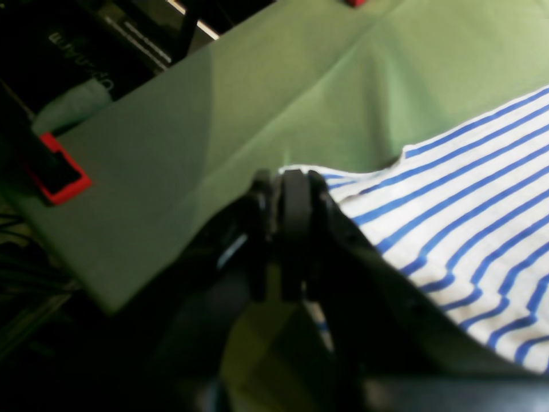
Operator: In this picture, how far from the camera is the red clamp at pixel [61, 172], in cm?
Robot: about 22.3 centimetres
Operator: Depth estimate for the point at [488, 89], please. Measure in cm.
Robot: about 31.7 centimetres
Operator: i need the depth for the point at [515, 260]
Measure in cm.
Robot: about 24.2 centimetres
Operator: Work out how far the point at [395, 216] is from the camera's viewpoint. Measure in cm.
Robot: about 24.6 centimetres
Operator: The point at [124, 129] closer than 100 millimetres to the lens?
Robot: no
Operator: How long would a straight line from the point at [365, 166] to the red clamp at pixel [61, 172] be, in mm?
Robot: about 233 millimetres
